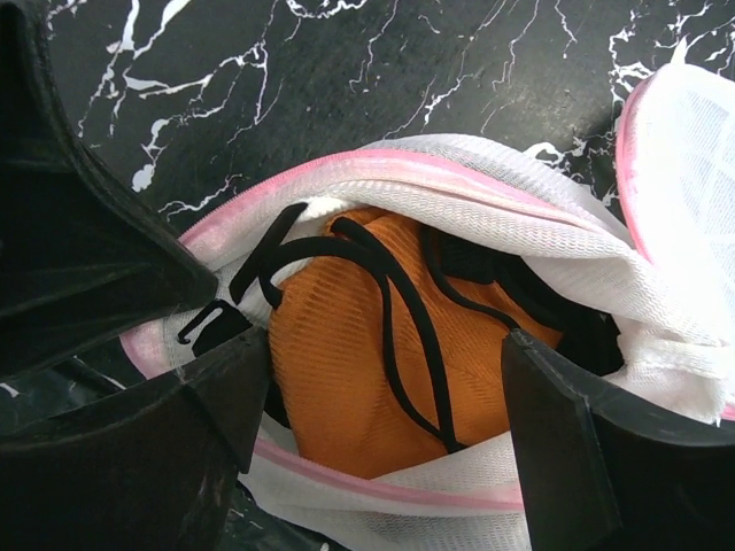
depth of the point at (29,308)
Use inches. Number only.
5.3
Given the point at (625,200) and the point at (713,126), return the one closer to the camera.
point at (625,200)
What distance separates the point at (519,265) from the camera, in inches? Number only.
6.8
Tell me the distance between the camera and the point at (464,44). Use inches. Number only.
9.7
